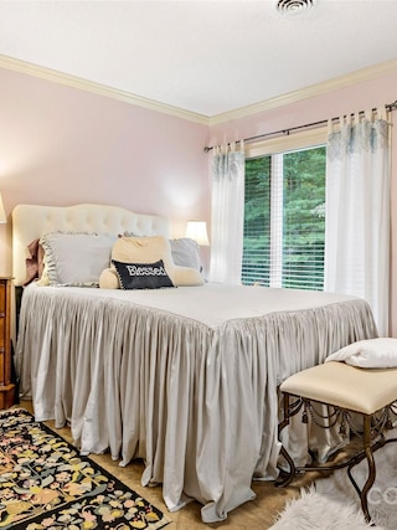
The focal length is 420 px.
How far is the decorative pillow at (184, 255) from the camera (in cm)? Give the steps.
Opposite edges: (169, 240), (202, 272)
Real span: about 38.2 cm
Apparent span = sqrt((202 - 169)^2 + (272 - 240)^2) = 46 px
Distance from the camera = focal length * real span / apparent span = 420 * 38.2 / 46 = 348.8 cm
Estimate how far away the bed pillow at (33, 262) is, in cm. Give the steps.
Opposite edges: (36, 238), (32, 282)
Real span: about 33.0 cm
Apparent span = sqrt((36 - 32)^2 + (282 - 238)^2) = 44 px
Distance from the camera = focal length * real span / apparent span = 420 * 33.0 / 44 = 315.0 cm
